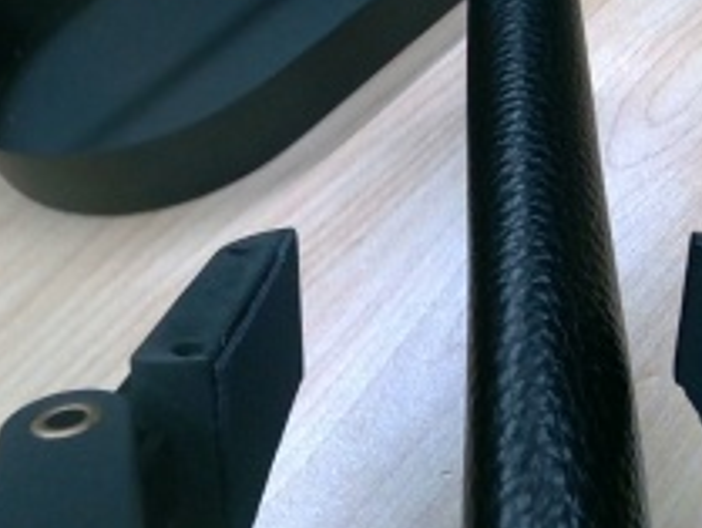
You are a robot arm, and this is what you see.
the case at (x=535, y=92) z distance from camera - 10.9 cm
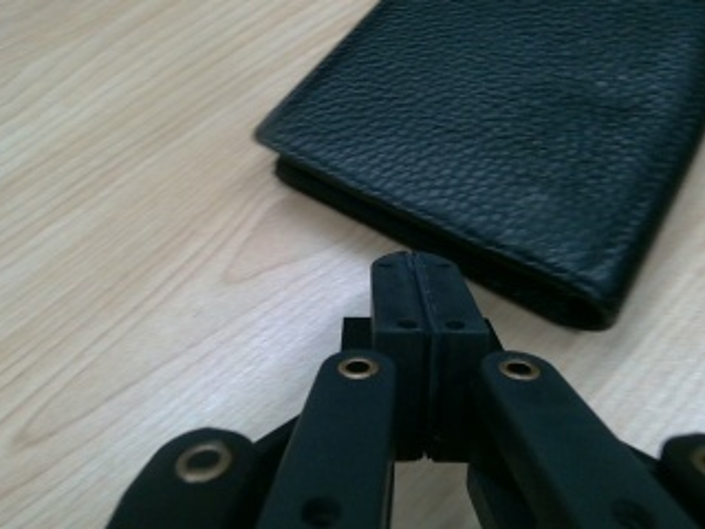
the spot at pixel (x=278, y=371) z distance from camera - 11.1 cm
